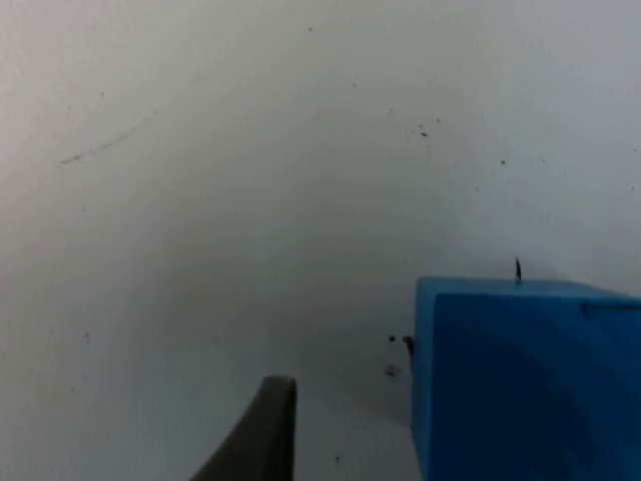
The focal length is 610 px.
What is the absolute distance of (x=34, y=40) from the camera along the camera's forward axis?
0.688 ft

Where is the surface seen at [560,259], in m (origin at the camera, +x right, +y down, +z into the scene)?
(0.075, 0.000, 0.192)

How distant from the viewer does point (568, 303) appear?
5.62 inches

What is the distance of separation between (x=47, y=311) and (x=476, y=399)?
14.4cm

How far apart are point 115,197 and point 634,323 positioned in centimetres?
15.9

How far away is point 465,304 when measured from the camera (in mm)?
145

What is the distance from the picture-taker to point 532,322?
5.63 inches

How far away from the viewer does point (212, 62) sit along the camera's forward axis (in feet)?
0.67

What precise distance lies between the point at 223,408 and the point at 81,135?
0.339ft

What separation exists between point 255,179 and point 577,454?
12.3cm

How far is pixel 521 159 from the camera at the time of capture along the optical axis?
193 mm

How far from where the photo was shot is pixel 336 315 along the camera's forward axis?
198 mm

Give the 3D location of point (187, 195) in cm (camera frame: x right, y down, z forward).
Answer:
(-4.4, -2.1, 20.4)

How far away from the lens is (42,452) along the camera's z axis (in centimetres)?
20.7

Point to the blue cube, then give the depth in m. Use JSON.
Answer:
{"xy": [525, 379], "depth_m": 0.142}
